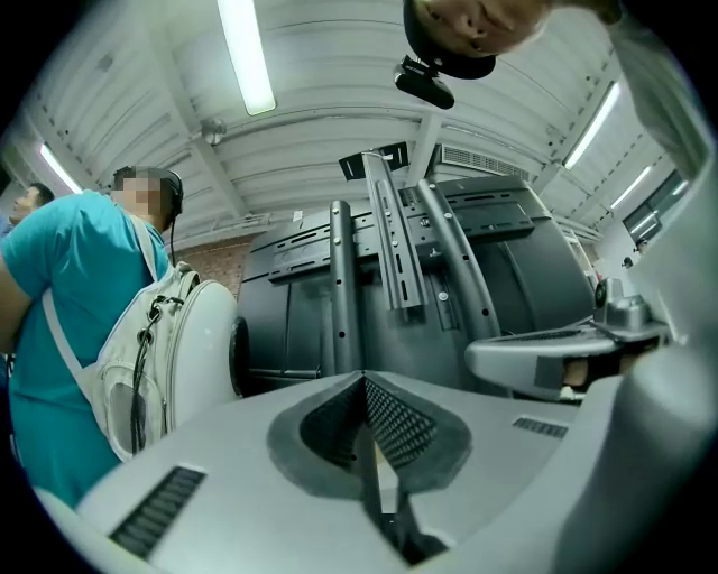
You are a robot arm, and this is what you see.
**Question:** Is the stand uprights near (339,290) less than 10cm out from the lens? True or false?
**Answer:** false

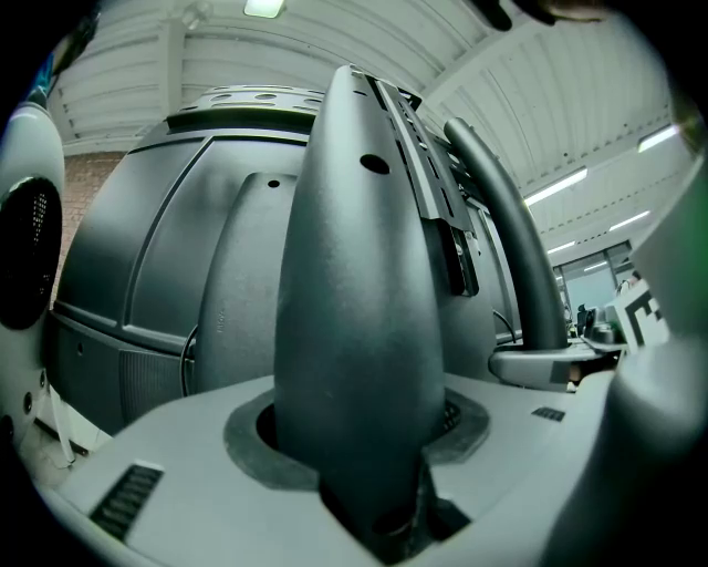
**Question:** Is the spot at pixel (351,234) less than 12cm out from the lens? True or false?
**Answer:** true

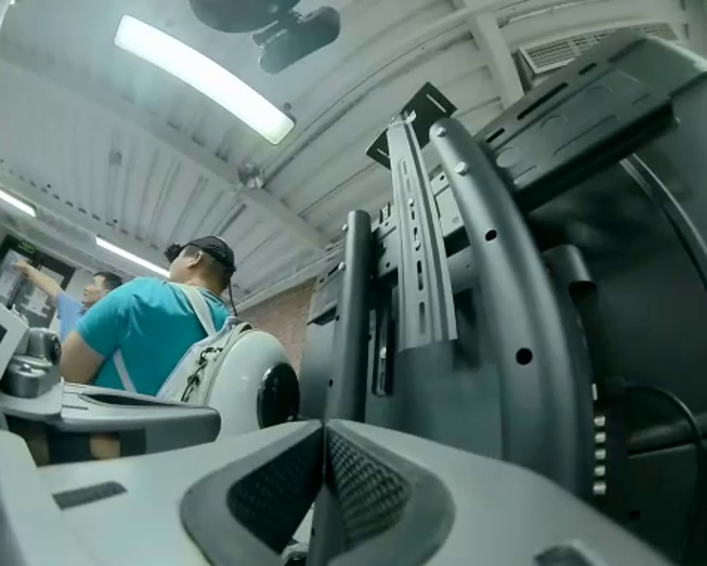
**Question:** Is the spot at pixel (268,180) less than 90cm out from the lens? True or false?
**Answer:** false

